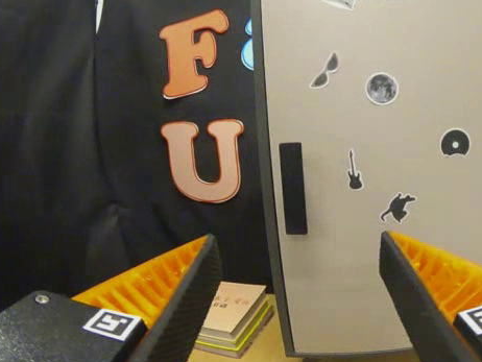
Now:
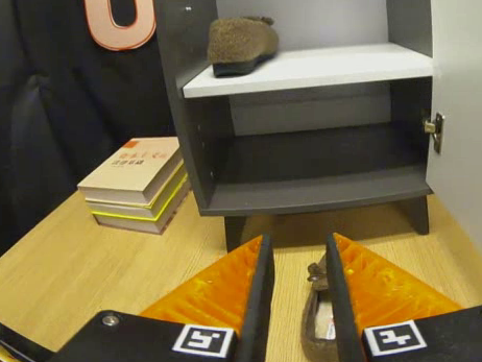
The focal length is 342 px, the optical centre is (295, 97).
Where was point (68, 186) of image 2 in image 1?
hidden
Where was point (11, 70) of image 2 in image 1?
[96, 198]
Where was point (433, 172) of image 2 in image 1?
hidden
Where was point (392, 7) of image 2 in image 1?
hidden
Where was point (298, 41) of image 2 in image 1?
hidden
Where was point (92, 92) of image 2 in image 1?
[171, 228]
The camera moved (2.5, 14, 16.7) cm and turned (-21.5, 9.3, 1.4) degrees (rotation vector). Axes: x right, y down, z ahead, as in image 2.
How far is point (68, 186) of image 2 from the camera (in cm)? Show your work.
In image 1: hidden, so can't triangulate
Depth by eye ~ 88.3 cm
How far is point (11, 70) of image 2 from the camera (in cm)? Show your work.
In image 1: (96, 198)
Lens distortion: too large to triangulate
Depth by eye ~ 75.4 cm
